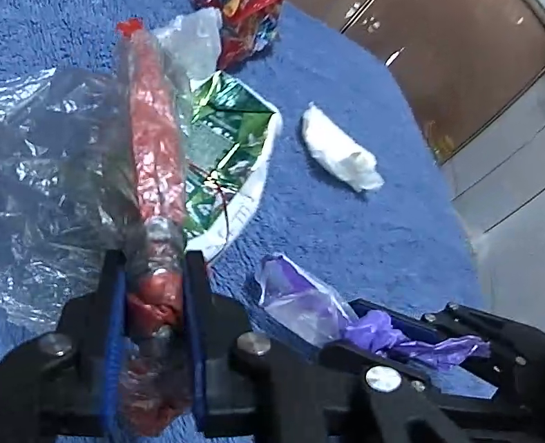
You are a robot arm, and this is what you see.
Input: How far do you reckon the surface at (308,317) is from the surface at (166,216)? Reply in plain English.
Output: The distance of the surface at (308,317) from the surface at (166,216) is about 0.105 meters.
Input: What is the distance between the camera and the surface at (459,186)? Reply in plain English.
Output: The camera's distance to the surface at (459,186) comes out to 1.018 meters.
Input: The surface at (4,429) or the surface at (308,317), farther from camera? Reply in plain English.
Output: Comparing the surface at (4,429) with the surface at (308,317), the object at greater depth is the surface at (308,317).
